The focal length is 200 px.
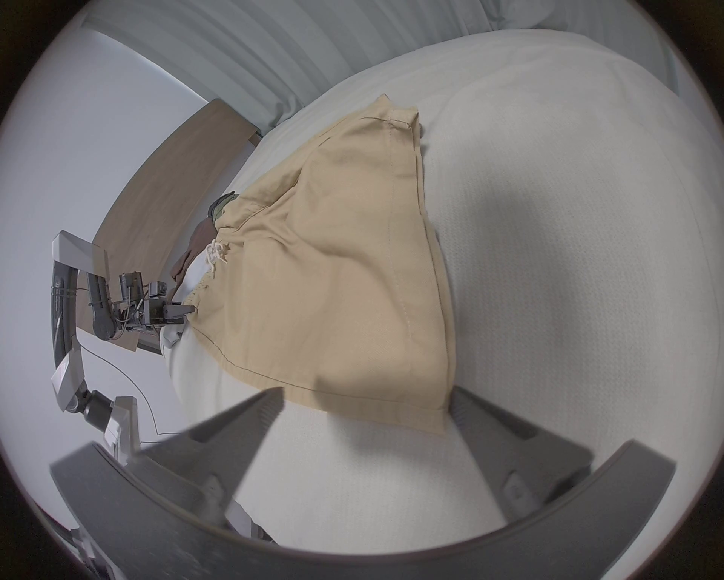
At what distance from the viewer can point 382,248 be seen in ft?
0.407

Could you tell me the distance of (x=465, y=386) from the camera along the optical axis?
3.12 inches

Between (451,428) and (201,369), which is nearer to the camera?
(451,428)

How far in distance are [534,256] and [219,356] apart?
0.995 ft

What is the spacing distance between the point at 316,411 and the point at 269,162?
66.4 cm

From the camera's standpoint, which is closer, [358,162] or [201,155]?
[358,162]

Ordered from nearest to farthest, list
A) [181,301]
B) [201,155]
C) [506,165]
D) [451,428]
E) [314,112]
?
[451,428], [506,165], [181,301], [314,112], [201,155]

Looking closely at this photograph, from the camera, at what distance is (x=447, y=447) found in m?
0.072

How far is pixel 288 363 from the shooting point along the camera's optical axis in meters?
0.139

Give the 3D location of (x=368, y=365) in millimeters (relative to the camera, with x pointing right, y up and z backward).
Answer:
(4, -41, -104)

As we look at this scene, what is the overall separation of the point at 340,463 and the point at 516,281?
141 millimetres

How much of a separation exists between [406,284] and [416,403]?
6.4 cm

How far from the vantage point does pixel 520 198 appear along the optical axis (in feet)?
0.296

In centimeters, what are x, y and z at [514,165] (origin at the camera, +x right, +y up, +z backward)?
(10.4, 8.4, -9.6)

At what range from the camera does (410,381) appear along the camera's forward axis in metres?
0.090

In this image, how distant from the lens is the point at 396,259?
0.119m

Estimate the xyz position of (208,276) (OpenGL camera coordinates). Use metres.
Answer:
(-0.310, 0.030, -0.337)

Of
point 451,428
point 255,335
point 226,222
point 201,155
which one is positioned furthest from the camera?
point 201,155

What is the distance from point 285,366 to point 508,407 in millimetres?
143

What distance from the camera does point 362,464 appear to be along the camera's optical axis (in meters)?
0.088

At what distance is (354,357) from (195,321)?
34.3 cm

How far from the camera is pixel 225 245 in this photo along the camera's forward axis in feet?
1.104

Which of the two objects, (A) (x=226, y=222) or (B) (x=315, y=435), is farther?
(A) (x=226, y=222)
